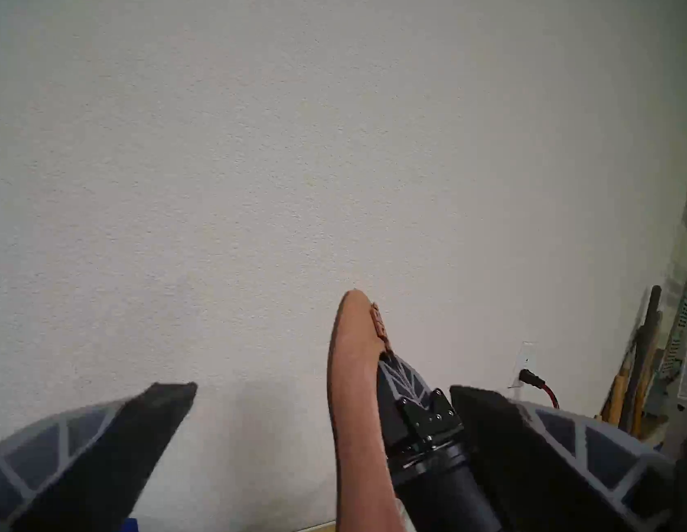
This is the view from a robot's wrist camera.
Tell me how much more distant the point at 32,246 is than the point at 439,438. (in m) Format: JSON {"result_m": 0.056}
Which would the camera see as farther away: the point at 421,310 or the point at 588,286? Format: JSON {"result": "point at 588,286"}
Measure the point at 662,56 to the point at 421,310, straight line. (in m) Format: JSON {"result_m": 1.239}
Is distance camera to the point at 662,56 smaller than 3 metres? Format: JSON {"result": true}
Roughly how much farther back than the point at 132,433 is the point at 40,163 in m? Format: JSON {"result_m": 0.233}
